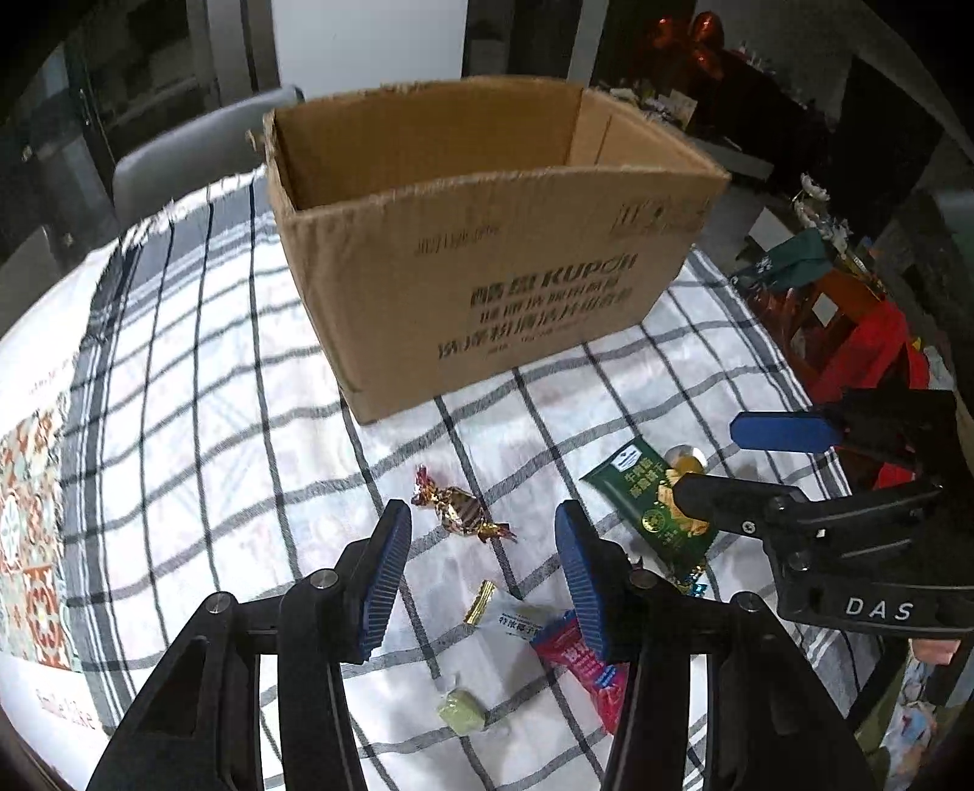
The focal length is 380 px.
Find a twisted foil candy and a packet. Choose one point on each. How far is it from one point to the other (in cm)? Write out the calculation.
Twisted foil candy: at (461, 515), depth ~ 19.1 cm
Packet: at (637, 482), depth ~ 20.7 cm
Offset in the image plane ~ 10.4 cm
Depth offset = 20.7 - 19.1 = 1.6 cm
Total distance = sqrt(offset in the image plane**2 + depth offset**2) = sqrt(10.4**2 + 1.6**2) = 10.5 cm
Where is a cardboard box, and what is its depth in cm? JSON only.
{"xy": [481, 226], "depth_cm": 12.4}
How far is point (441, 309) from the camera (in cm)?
15.8
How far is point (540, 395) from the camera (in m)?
0.247
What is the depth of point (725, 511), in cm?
10.7
